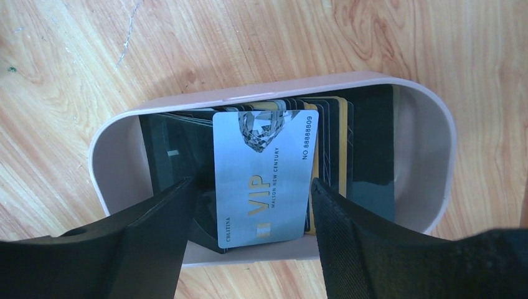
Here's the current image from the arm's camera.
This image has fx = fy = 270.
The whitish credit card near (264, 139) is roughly 5.3 centimetres across.
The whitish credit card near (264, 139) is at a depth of 13.9 centimetres.
